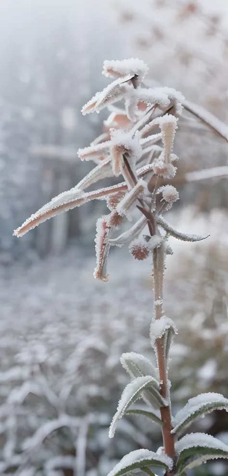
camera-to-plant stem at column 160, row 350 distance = 19 cm
